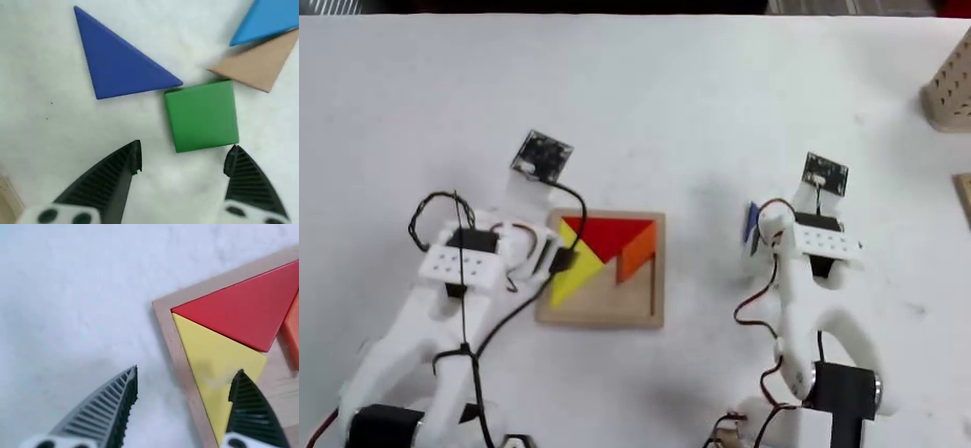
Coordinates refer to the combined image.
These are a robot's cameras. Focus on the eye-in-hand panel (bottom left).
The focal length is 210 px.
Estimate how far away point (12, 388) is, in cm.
16.4
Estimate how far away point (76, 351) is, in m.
0.16
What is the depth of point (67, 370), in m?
0.16
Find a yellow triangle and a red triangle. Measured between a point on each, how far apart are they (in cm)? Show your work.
Yellow triangle: pixel (215, 359), depth ≈ 13.7 cm
Red triangle: pixel (247, 308), depth ≈ 13.5 cm
Offset in the image plane ≈ 3.8 cm
Depth offset = 13.7 - 13.5 = 0.2 cm
Total distance = sqrt(offset in the image plane^2 + depth offset^2) = sqrt(3.8^2 + 0.2^2) = 3.8 cm
